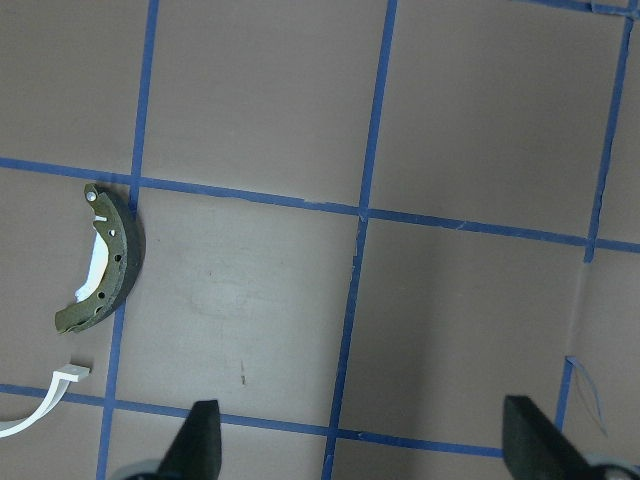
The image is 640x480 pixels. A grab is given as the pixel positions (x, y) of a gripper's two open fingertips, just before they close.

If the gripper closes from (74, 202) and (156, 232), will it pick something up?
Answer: No

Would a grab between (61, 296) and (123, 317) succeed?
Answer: No

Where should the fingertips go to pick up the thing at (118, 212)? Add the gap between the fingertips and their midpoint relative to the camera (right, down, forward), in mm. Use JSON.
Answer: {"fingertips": [[84, 258], [147, 274]], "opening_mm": 67, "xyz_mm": [-214, 25, 479]}

